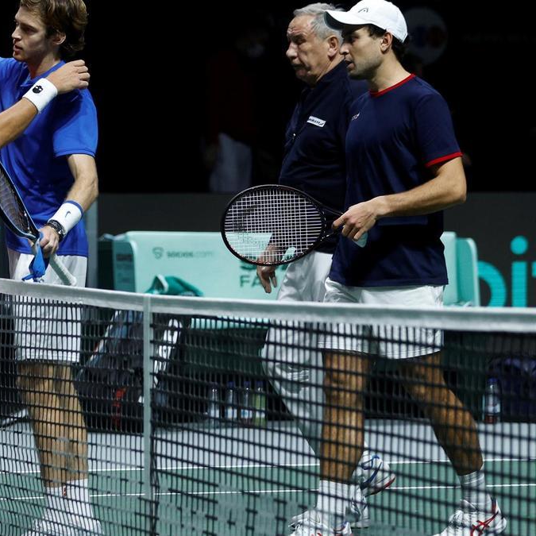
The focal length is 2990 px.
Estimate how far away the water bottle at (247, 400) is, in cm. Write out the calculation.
Endpoints: (247, 381), (246, 425)
Actual span: about 13.6 cm
Span in the image = sqrt((247 - 246)^2 + (425 - 381)^2) = 44 px
Distance = focal length * actual span / span in the image = 2990 * 13.6 / 44 = 924.2 cm
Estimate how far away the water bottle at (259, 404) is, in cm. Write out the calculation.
Endpoints: (258, 381), (259, 427)
Actual span: about 14.0 cm
Span in the image = sqrt((259 - 258)^2 + (427 - 381)^2) = 46 px
Distance = focal length * actual span / span in the image = 2990 * 14.0 / 46 = 910.0 cm
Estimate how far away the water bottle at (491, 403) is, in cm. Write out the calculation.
Endpoints: (492, 377), (491, 423)
Actual span: about 12.2 cm
Span in the image = sqrt((492 - 491)^2 + (423 - 377)^2) = 46 px
Distance = focal length * actual span / span in the image = 2990 * 12.2 / 46 = 793.0 cm
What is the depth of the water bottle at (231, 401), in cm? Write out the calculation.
Endpoints: (232, 381), (230, 421)
Actual span: about 12.3 cm
Span in the image = sqrt((232 - 230)^2 + (421 - 381)^2) = 40 px
Distance = focal length * actual span / span in the image = 2990 * 12.3 / 40 = 919.4 cm
